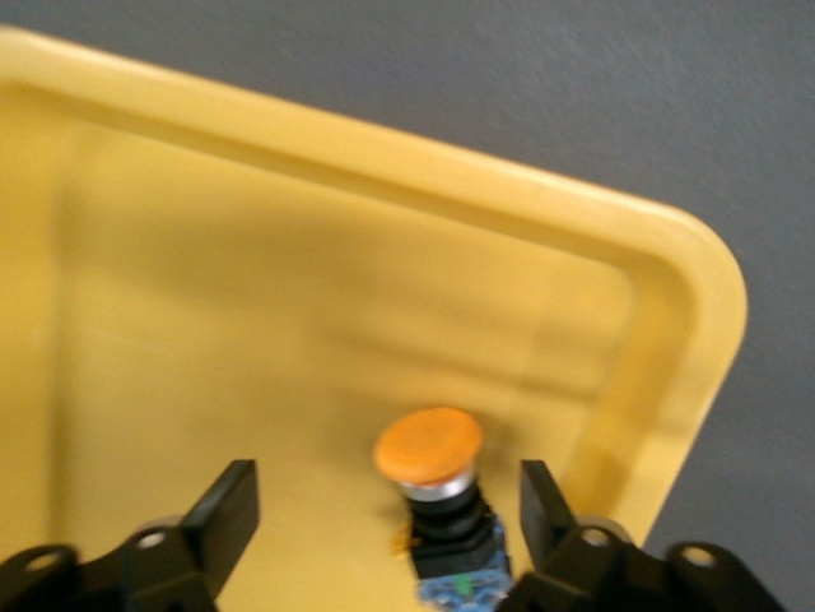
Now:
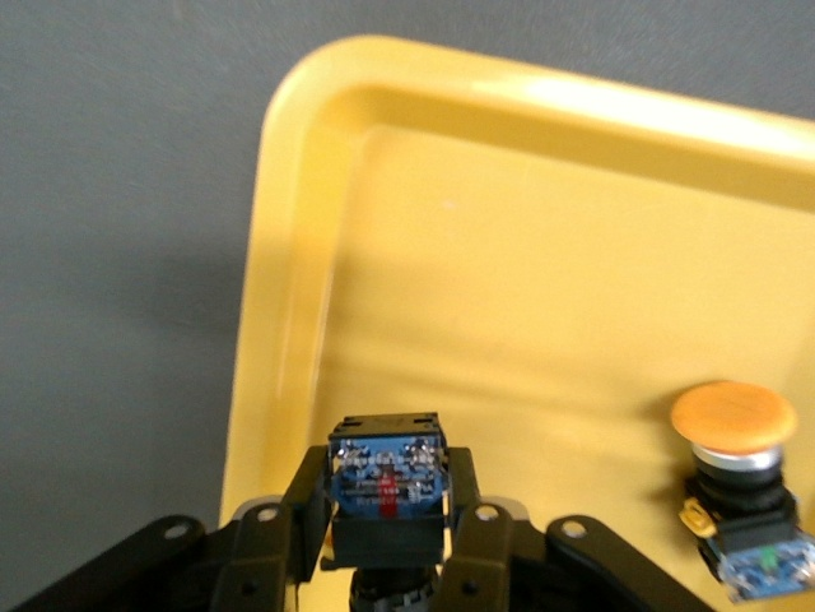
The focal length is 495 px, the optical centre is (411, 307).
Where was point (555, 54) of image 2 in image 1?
[259, 56]
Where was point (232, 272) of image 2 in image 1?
out of view
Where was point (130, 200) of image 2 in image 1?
out of view
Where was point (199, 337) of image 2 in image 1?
out of view
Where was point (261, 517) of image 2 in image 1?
on the gripper
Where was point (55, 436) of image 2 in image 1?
out of view
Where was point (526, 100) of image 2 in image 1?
[179, 108]
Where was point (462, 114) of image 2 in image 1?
[135, 118]
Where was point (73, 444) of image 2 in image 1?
out of view
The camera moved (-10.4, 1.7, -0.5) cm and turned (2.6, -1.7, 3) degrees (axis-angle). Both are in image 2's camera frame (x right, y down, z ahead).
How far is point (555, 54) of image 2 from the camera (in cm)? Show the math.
Match in image 1: (259, 56)
Lens distortion: small
With the camera's turn undone = (259, 56) rotated by (-2.6, 1.7, -3) degrees = (266, 93)
Shift in x = 266 - 555 = -289 px
Pixels from centre = 266 - 411 = -145 px
Depth = (focal length * move right - pixels from centre * move ahead) / shift = (495 * (-10.4) - (-145) * (-0.5)) / (-289) = (-5148 - 72.5) / (-289) = -5220.5 / (-289) = 18.1 cm
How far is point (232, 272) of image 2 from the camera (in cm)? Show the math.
Match in image 1: out of view, so can't triangulate
Depth ≈ 20.8 cm
